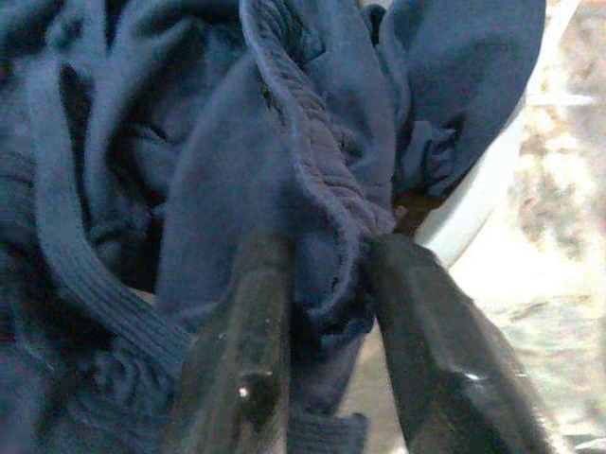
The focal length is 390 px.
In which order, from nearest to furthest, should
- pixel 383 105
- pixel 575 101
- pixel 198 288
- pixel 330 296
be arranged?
1. pixel 330 296
2. pixel 198 288
3. pixel 383 105
4. pixel 575 101

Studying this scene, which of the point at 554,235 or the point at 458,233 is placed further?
the point at 554,235

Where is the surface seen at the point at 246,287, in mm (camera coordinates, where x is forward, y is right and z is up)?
(70, -11, -11)

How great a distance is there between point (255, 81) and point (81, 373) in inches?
4.45

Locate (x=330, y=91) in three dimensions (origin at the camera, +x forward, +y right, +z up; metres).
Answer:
(0.174, 0.012, 0.063)

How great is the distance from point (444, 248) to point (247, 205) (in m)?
0.097

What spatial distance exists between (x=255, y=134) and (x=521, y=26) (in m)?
0.148

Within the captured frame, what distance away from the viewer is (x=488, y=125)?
0.184m

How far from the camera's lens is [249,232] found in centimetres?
12.1

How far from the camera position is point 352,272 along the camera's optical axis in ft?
0.287

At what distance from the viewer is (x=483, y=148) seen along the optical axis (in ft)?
0.605

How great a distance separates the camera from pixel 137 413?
9.8cm

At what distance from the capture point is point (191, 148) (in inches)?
5.31

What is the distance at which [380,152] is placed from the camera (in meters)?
0.162

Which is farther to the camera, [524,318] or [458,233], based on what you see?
[524,318]

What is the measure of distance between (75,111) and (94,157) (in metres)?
0.031

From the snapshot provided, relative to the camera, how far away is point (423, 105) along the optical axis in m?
0.199

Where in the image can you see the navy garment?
[284,142]
